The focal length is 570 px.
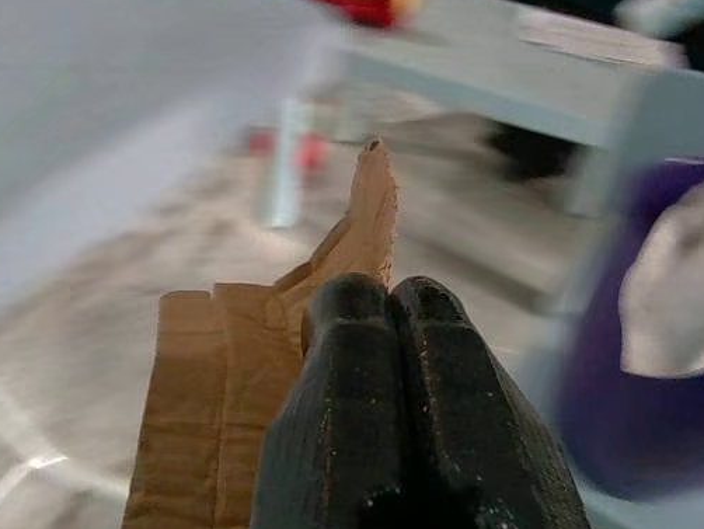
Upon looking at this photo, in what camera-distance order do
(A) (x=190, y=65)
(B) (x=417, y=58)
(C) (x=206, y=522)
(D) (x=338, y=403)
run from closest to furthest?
(D) (x=338, y=403) < (C) (x=206, y=522) < (A) (x=190, y=65) < (B) (x=417, y=58)

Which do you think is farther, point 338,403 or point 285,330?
point 285,330

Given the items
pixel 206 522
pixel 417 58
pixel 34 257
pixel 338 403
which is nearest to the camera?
pixel 338 403

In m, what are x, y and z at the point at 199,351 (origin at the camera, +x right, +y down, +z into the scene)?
(-0.038, 0.022, 0.142)

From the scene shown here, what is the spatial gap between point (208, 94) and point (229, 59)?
1.60 inches

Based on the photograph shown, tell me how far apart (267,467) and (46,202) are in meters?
0.21

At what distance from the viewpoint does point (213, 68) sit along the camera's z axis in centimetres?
32.4

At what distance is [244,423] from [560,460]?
0.253ft

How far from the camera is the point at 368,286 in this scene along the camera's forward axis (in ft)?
0.30

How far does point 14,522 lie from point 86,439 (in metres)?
0.14

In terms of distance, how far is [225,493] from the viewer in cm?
11.1

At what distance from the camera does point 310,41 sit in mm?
373

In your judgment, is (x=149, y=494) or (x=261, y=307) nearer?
(x=149, y=494)

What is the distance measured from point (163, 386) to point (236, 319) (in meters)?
0.03

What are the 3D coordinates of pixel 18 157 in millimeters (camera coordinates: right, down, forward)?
(-149, -48, 249)

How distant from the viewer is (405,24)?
1.10m

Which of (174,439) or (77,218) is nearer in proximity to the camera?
(174,439)

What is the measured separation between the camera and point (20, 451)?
0.87 m

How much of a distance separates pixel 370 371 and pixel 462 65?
3.298 feet

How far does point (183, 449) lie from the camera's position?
118 mm

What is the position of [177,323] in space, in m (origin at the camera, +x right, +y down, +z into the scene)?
(-0.048, 0.016, 0.156)

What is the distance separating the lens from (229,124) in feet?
1.02

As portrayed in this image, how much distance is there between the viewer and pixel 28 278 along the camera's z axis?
224 millimetres
